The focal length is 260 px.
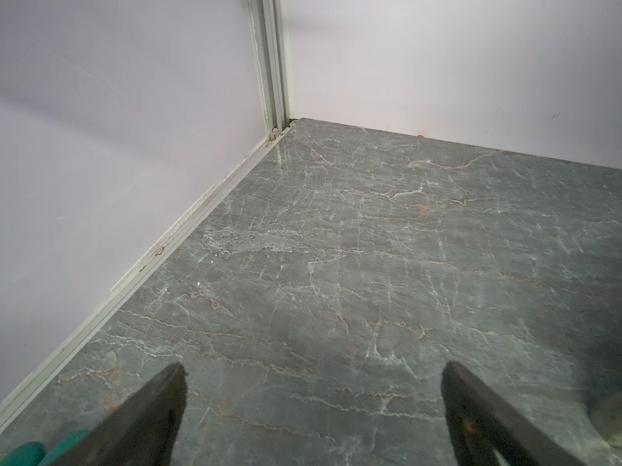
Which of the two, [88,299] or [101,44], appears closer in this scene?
[101,44]

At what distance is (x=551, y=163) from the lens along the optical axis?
33.6 centimetres

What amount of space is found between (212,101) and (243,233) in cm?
18.8

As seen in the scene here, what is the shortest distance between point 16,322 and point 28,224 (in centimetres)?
7.7

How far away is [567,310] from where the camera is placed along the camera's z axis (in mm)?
206

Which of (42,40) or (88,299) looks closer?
(42,40)

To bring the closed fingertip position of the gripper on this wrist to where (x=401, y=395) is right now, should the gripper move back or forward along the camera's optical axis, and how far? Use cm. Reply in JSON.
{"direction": "forward", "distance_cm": 7.6}

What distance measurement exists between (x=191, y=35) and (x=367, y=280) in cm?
31.8

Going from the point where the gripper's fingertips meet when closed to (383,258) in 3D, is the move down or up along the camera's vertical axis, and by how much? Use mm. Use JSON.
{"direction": "up", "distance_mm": 28}

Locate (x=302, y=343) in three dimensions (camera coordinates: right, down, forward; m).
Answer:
(-0.006, 0.077, 0.196)

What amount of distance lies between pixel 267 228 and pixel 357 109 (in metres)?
0.261

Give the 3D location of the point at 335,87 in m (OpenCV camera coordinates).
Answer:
(0.039, -0.216, 0.413)

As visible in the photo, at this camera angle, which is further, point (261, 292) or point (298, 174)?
point (298, 174)

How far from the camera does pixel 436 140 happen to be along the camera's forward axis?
381 mm

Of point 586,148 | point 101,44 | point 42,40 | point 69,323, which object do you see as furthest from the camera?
point 586,148

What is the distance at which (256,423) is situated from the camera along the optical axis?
0.537 ft

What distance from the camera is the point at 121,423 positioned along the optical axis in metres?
0.068

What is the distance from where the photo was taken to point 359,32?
358 mm

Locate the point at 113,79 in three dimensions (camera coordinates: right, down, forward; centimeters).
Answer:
(-18.0, -13.2, 23.3)

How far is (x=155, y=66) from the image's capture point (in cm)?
26.5

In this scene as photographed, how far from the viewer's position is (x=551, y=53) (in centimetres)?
30.1

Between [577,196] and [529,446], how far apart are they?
13.77 inches

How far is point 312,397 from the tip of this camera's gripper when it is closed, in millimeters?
93

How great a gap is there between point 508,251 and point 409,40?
0.276 meters

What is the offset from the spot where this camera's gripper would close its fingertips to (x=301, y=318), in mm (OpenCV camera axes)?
(-6, 14, 113)

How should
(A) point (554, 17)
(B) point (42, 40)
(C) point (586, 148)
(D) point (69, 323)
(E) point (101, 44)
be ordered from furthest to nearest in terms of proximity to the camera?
(C) point (586, 148)
(A) point (554, 17)
(D) point (69, 323)
(E) point (101, 44)
(B) point (42, 40)

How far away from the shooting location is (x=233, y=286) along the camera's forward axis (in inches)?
9.04
